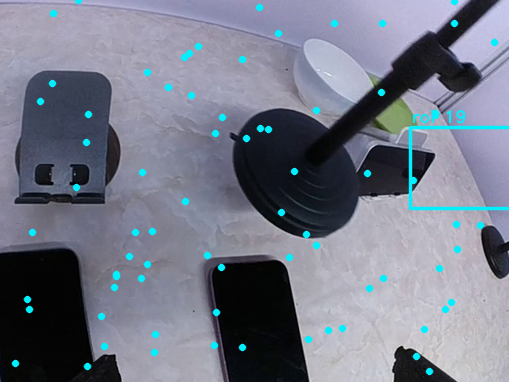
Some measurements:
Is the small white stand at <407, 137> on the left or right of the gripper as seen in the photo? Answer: right
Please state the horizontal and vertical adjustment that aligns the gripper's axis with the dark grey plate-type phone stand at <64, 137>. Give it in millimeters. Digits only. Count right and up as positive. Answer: -138, 50
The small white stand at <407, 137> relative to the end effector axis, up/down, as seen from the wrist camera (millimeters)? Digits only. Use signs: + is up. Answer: 23
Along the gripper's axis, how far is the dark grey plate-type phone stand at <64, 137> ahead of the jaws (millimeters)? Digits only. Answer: 144
